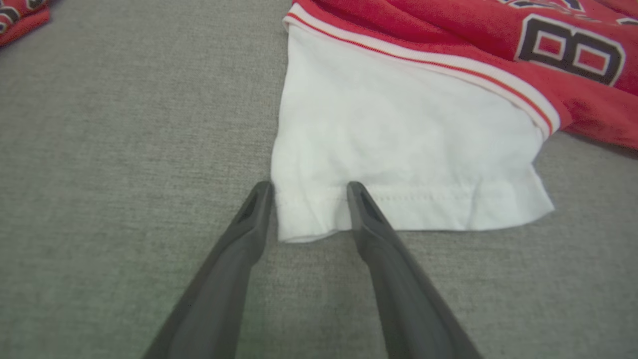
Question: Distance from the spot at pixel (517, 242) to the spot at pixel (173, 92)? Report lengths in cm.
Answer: Looks like 17.9 cm.

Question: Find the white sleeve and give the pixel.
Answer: (398, 125)

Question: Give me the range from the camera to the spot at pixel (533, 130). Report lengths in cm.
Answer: I'd say 11.6 cm.

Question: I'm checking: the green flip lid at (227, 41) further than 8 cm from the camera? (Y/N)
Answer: I can't see the green flip lid here.

